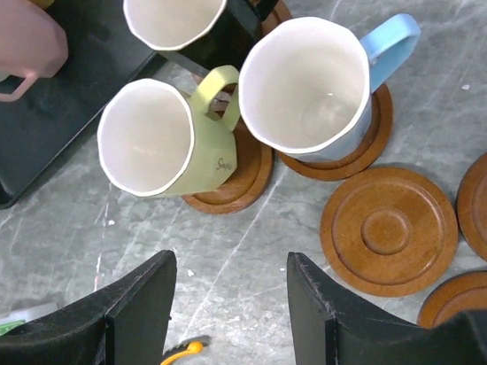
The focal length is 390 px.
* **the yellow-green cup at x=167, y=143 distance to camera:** 33.0 centimetres
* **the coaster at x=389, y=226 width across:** 10.9 centimetres
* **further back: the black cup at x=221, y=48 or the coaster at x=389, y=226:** The coaster
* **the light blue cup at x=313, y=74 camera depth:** 29.2 centimetres
